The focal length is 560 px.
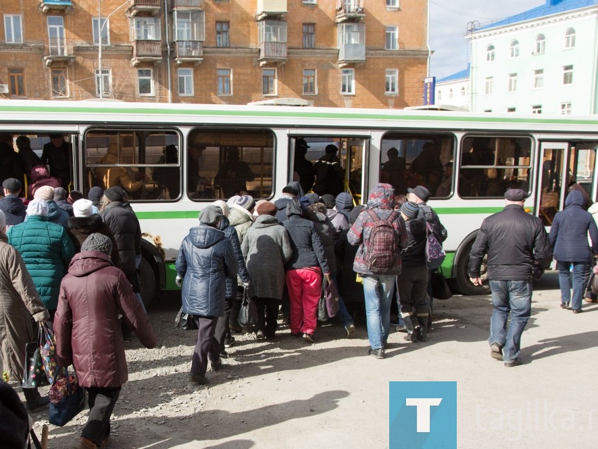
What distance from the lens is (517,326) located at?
593 cm

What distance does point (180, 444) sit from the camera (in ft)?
14.1

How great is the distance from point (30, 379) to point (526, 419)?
404 centimetres

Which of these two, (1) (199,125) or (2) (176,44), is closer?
(1) (199,125)

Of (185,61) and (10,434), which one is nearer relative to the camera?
(10,434)

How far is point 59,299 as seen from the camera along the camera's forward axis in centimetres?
399

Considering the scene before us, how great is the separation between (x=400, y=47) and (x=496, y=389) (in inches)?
1710

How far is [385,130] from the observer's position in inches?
343

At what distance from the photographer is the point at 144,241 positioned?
757cm

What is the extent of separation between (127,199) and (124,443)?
3.30m

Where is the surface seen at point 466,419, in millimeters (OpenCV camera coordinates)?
(1410, 1641, 4756)

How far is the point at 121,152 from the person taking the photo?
761 centimetres

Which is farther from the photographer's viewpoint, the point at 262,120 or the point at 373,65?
the point at 373,65

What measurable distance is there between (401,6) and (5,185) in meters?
44.4

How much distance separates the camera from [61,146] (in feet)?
24.4

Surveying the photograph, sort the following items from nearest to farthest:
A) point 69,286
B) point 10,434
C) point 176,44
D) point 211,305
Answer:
point 10,434 → point 69,286 → point 211,305 → point 176,44

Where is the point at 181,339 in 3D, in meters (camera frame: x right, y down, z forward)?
(-1.44, 1.41, 6.84)

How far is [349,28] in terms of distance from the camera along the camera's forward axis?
142 feet

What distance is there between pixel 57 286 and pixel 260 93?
127 feet

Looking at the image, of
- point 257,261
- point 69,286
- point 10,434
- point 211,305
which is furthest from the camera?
point 257,261

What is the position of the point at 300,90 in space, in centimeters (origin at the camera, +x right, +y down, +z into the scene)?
(10, -1032, 4320)

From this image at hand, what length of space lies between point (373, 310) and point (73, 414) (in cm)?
323

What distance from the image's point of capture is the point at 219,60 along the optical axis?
41.2m
